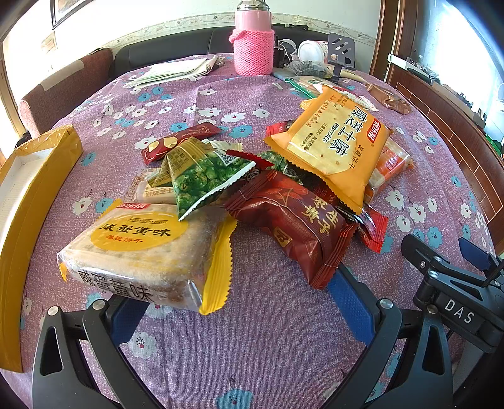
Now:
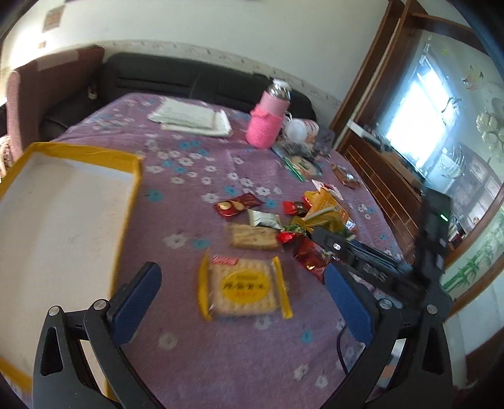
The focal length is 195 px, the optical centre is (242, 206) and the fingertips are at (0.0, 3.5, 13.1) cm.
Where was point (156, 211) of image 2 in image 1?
[81, 175]
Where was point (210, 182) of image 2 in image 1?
[155, 125]
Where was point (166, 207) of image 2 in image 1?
[91, 169]
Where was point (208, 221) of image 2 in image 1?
[126, 173]
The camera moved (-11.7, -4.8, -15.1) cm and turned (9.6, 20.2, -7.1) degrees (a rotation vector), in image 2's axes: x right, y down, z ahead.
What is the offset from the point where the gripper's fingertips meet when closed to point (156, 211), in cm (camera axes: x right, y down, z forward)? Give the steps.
Same point in image 1: (81, 175)
Lens distortion: too large to triangulate
Estimated depth ~ 25.3 cm
Right of the camera ~ -12.1 cm
Down from the camera ~ 0.7 cm
From the fingertips = (right, down, depth) - fingertips = (-12.1, 0.7, 25.3) - (0.0, 3.5, 13.1) = (-12.1, -2.8, 12.2) cm
Is that point where the fingertips would close? no
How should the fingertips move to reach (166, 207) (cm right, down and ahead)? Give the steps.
Same point in image 1: (91, 169)
Lens distortion: too large to triangulate
Estimated depth ~ 26.4 cm
Right of the camera ~ -11.0 cm
Down from the camera ~ 0.2 cm
From the fingertips = (right, down, depth) - fingertips = (-11.0, 0.2, 26.4) - (0.0, 3.5, 13.1) = (-11.0, -3.3, 13.3) cm
Is that point where the fingertips would close? no
